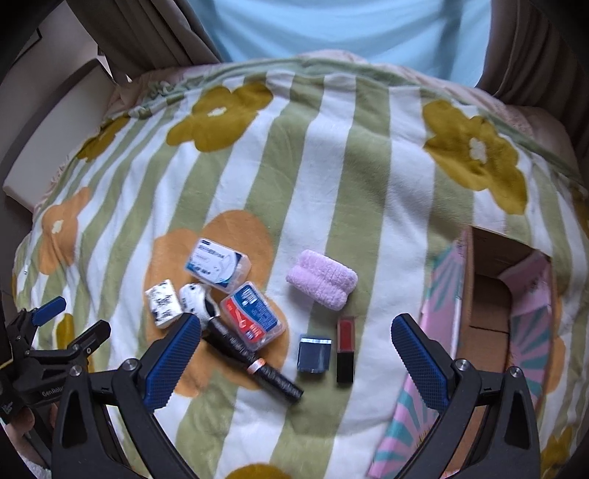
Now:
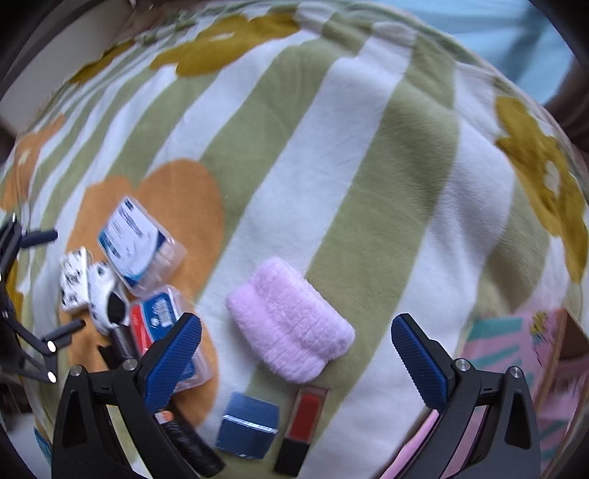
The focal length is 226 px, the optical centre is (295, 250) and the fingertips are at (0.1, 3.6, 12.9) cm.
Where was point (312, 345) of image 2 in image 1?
[337, 282]
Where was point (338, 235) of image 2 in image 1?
[335, 232]
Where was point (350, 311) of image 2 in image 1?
[352, 267]
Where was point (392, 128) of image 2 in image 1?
[350, 164]
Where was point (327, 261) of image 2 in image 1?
[333, 246]
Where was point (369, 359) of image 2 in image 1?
[371, 292]
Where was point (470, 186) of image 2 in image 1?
[403, 184]
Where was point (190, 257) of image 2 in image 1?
[254, 265]
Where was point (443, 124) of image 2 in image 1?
[380, 151]
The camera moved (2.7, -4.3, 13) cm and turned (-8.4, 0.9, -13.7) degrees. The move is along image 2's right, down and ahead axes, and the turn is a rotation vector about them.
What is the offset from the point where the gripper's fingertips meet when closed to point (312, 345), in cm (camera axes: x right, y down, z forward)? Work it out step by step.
Match in image 1: (337, 282)
Lens distortion: small
Corrected for the turn = (337, 282) rotated by (8.4, -0.9, 13.7) degrees = (328, 257)
Disparity in y = 257 - 345 = -88 px
Pixels from centre = 257 - 250 = 7 px
Depth = (focal length * move down - pixels from centre * move ahead) / disparity = (226 * (-4.3) - 7 * 13) / (-88) = (-971.8 - 91) / (-88) = -1062.8 / (-88) = 12.1 cm
Right of the camera ~ 1.0 cm
Down from the camera ~ 5.3 cm
Offset = (right, down, depth) - fingertips = (1.0, 5.3, 12.1) - (0.1, 3.6, 12.9) = (0.9, 1.7, -0.8) cm
Between the fingers? maybe
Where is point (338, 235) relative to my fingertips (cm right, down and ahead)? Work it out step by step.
Match in image 1: (335, 232)
Lens distortion: small
Corrected for the turn = (335, 232) rotated by (8.4, -0.9, 13.7) degrees = (339, 208)
Disparity in y = 208 - 235 = -27 px
Pixels from centre = 208 - 250 = -42 px
Depth = (focal length * move down - pixels from centre * move ahead) / disparity = (226 * (-4.3) - (-42) * 13) / (-27) = (-971.8 - (-546)) / (-27) = -425.8 / (-27) = 15.8 cm
Right of the camera = (x - centre x) * depth / focal length = (338 - 295) * 15.8 / 226 = 3.0 cm
Down from the camera = (y - centre y) * depth / focal length = (235 - 250) * 15.8 / 226 = -1.0 cm
Offset = (right, down, depth) - fingertips = (3.0, -1.0, 15.8) - (0.1, 3.6, 12.9) = (2.9, -4.6, 2.9) cm
Between the fingers? no
